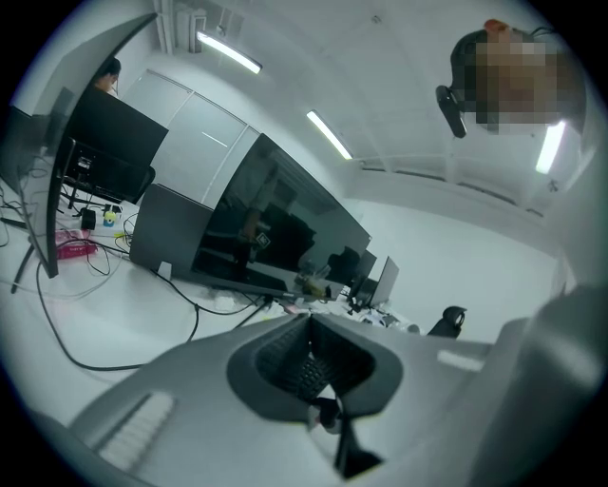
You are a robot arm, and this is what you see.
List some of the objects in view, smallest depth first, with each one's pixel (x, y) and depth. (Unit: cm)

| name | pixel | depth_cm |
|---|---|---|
| black computer monitor | [275, 230] | 36.4 |
| black computer monitor | [388, 279] | 108.3 |
| black computer monitor | [368, 261] | 131.4 |
| fluorescent ceiling light | [312, 115] | 192.8 |

